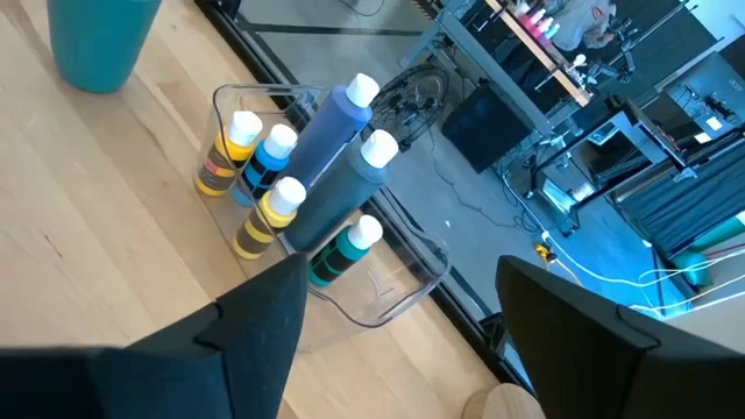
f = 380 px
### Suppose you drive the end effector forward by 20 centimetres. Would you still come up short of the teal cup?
Yes

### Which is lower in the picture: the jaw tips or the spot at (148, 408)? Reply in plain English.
The spot at (148, 408) is lower in the picture.

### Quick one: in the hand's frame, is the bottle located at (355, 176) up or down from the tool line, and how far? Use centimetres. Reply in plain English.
The up/down move of the end effector in its own frame that lines it up with the bottle located at (355, 176) is 3.8 centimetres down.

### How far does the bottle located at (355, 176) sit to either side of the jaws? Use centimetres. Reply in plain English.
For the fingers to line up with the bottle located at (355, 176), the hand should shift 2.5 centimetres to the left.

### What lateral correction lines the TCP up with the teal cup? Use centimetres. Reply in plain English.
The left/right gap between the gripper fingers and the teal cup measures 24.4 centimetres to the left.

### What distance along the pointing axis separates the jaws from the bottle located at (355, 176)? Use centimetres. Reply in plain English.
The forward offset of the bottle located at (355, 176) from the gripper's fingertips along the tool axis is 23.0 centimetres.

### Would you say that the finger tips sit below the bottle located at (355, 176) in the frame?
Yes.

